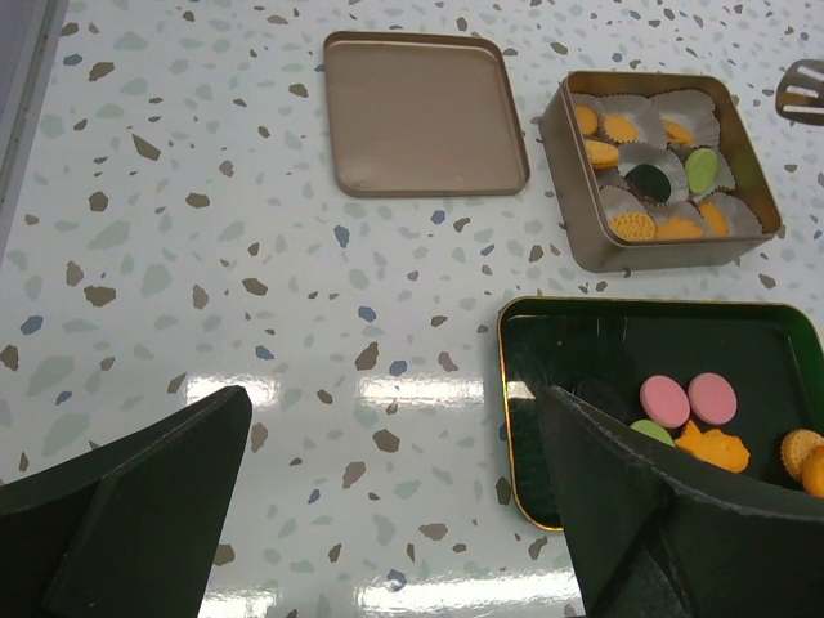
Prompt: Is the orange cookie at pixel (634, 225) right of the gripper or left of it?
1. left
2. right
Response: 2

Prompt: Looking at this frame, how far are the fingertips from the green tray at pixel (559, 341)?
1. 31.1 cm
2. 13.9 cm
3. 20.8 cm
Response: 1

Prompt: Please tell me the depth of the orange cookie at pixel (634, 225) as seen from the camera.
1. 30.7 cm
2. 45.7 cm
3. 20.7 cm
Response: 2

